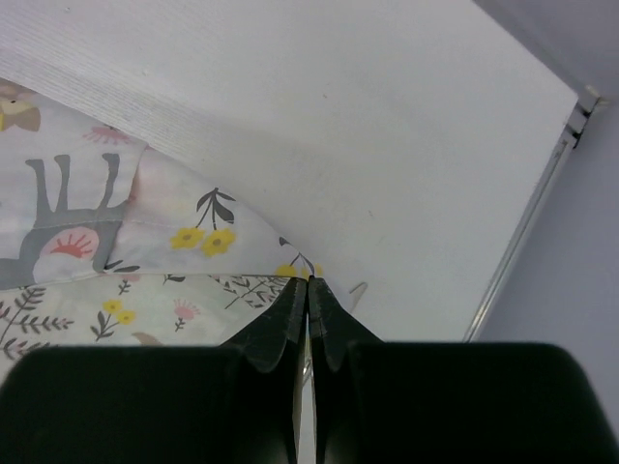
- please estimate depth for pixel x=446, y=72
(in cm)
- About 38.2 centimeters.
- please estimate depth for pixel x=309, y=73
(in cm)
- About 33.9 centimeters.
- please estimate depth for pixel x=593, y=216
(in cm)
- About 43.2 centimeters.
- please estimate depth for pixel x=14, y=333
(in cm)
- About 27.6 centimeters.
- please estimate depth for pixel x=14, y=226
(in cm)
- About 26.9 centimeters.
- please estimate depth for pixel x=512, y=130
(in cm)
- About 41.7 centimeters.
